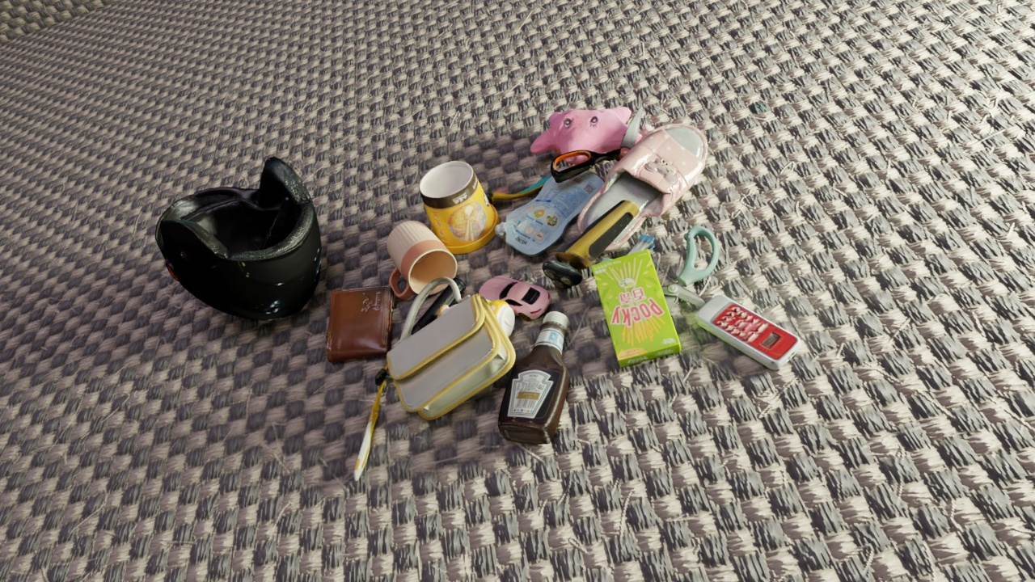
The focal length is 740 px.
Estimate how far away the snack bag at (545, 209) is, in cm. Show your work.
Edge pixels: (513, 249), (592, 169)
Actual span ≈ 18.4 cm
Apparent span = √((592 − 513)² + (249 − 169)²) = 112 px
Depth = focal length × actual span ÷ apparent span = 740 × 18.4 ÷ 112 = 121.6 cm
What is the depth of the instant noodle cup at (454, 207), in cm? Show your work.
Edge pixels: (434, 167), (479, 248)
Actual span ≈ 15.4 cm
Apparent span = √((479 − 434)² + (248 − 167)²) = 93 px
Depth = focal length × actual span ÷ apparent span = 740 × 15.4 ÷ 93 = 122.5 cm
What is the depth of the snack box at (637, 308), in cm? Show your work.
Edge pixels: (622, 256), (652, 359)
Actual span ≈ 14.7 cm
Apparent span = √((652 − 622)² + (359 − 256)²) = 107 px
Depth = focal length × actual span ÷ apparent span = 740 × 14.7 ÷ 107 = 101.7 cm
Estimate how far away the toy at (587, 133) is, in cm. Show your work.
Edge pixels: (533, 142), (623, 139)
Actual span ≈ 15.8 cm
Apparent span = √((623 − 533)² + (142 − 139)²) = 90 px
Depth = focal length × actual span ÷ apparent span = 740 × 15.8 ÷ 90 = 129.9 cm
